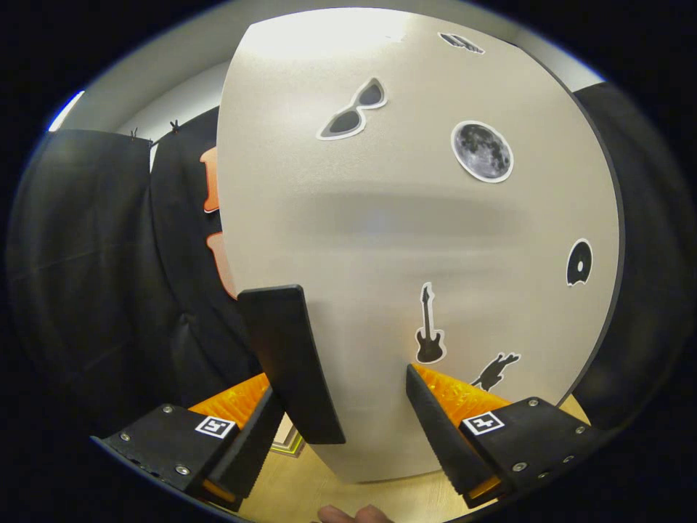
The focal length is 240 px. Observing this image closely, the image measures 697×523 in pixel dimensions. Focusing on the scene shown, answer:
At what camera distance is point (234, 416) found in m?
0.08

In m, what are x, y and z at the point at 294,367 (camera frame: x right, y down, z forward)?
(-0.028, 0.062, 0.109)

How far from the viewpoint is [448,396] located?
3.69 inches

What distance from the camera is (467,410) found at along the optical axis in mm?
78

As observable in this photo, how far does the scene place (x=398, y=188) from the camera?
0.12m

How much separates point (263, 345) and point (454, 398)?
0.10 metres

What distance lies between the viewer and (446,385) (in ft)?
0.34

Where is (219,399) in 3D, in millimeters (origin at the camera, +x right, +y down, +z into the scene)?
(-65, 78, 87)

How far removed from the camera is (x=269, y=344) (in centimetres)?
10.7

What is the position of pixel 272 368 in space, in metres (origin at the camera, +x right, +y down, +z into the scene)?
(-0.040, 0.064, 0.108)

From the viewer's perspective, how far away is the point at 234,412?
79 mm

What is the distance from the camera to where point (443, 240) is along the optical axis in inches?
5.02

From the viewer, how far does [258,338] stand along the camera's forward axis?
106mm
